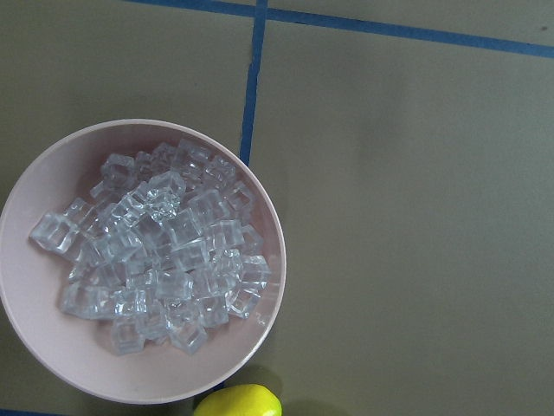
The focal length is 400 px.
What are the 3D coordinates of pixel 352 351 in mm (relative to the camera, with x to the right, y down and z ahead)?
(72, 140, 386)

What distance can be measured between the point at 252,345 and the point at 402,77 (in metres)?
0.267

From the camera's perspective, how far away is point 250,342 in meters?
0.297

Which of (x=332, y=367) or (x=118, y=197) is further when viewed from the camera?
(x=332, y=367)

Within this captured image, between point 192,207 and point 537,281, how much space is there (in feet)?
1.094

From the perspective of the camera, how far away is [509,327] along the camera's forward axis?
0.389 m

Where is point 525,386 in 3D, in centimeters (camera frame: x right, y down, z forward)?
(24.4, 17.8, 39.4)

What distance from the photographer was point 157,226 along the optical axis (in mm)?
311

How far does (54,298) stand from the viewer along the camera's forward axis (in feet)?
1.045

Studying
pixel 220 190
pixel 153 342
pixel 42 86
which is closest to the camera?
pixel 220 190

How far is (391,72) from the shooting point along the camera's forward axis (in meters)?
0.366

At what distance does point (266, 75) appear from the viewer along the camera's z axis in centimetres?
36.4

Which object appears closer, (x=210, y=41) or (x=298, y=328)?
(x=210, y=41)

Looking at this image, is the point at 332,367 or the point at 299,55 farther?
the point at 332,367

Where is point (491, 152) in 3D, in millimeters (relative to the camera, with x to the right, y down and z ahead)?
(199, -51, 374)

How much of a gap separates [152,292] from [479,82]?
34.4 centimetres

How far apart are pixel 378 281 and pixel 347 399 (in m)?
0.121

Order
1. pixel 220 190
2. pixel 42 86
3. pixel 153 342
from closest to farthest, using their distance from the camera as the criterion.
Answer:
pixel 220 190
pixel 153 342
pixel 42 86

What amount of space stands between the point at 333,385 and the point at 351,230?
151 millimetres

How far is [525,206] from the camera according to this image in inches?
14.95

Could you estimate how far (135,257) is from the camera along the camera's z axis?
0.316 meters

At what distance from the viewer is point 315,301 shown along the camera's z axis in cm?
38.1

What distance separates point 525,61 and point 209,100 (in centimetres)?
29.4
